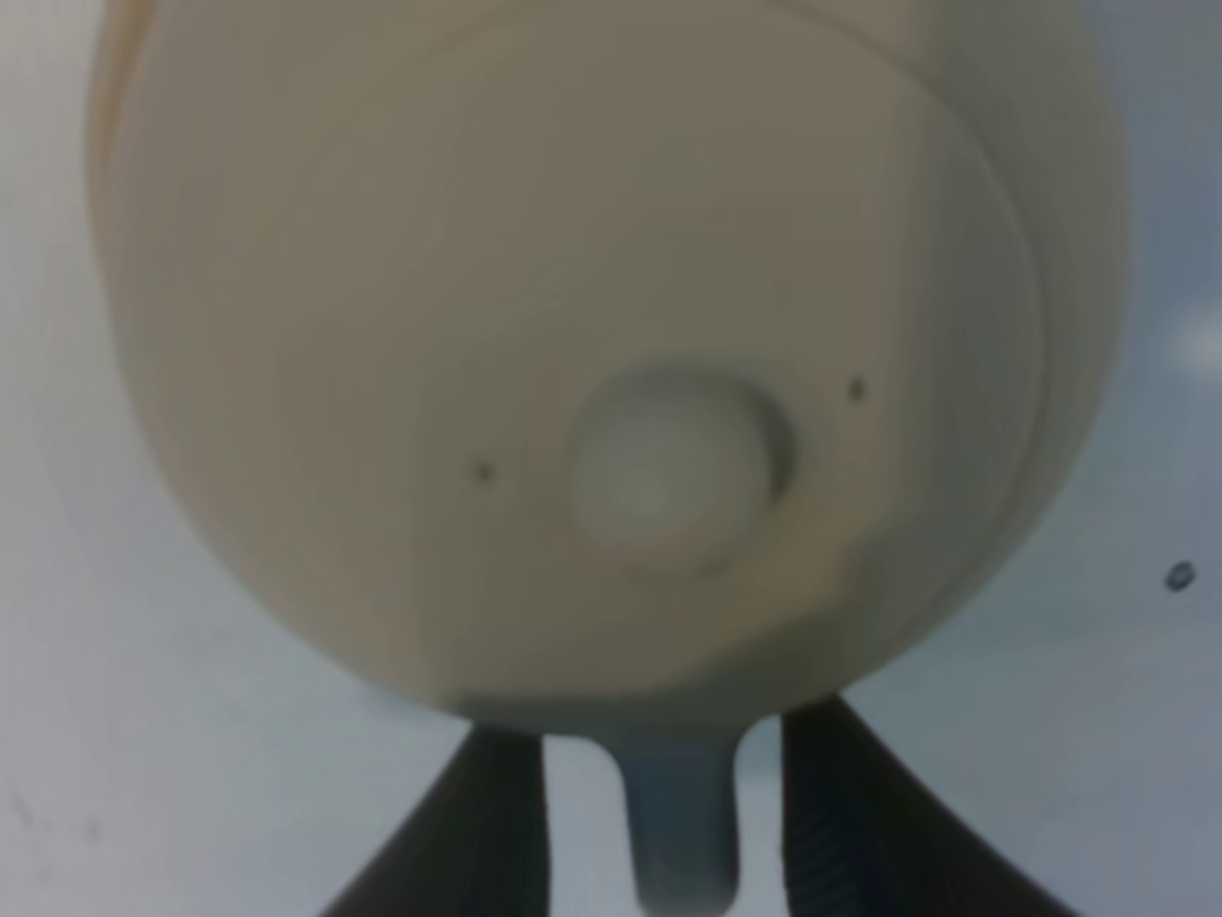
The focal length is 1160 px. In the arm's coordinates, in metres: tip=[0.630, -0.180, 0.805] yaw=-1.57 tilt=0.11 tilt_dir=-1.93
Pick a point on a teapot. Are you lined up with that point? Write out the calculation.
Teapot: at (573, 287)
Spot straight below the gripper: (582, 503)
Gap right in the image ≈ -0.008 m
Gap up in the image ≈ 0.052 m
Image right, in the arm's axes = (cos(yaw), sin(yaw)) = (cos(-1.57), sin(-1.57)) = (0.001, -1.000)
Image up, in the arm's axes = (-sin(yaw), cos(yaw)) = (1.000, 0.001)
Move = gap right × image right + gap up × image up = -0.008 × (0.001, -1.000) + 0.052 × (1.000, 0.001) = (0.052, 0.008) m
Goal = tip + move = (0.630, -0.180) + (0.052, 0.008) = (0.682, -0.172) m
Length of the move = √(0.052² + 0.008²) = 0.053 m
Lined up (within 0.02 m)? 0.053 ≥ 0.02, so no
